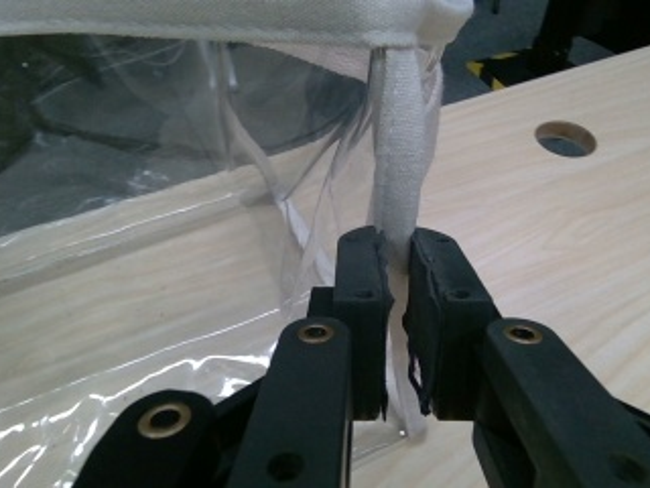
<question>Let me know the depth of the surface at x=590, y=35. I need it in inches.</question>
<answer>54.5 in</answer>
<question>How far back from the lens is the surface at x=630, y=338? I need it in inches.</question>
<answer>9.5 in</answer>
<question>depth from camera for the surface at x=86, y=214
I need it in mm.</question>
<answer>332 mm</answer>
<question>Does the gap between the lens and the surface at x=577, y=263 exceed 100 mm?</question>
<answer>yes</answer>
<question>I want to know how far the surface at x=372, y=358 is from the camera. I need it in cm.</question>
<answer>8.2 cm</answer>
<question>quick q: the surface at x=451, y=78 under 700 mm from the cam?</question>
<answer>no</answer>
